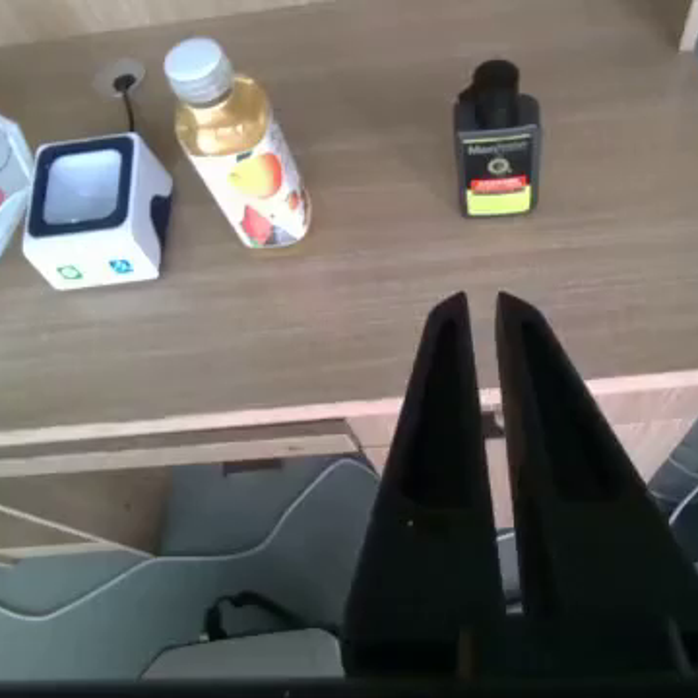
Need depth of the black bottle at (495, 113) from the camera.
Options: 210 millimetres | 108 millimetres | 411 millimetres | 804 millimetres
411 millimetres

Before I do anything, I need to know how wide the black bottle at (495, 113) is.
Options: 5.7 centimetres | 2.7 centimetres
5.7 centimetres

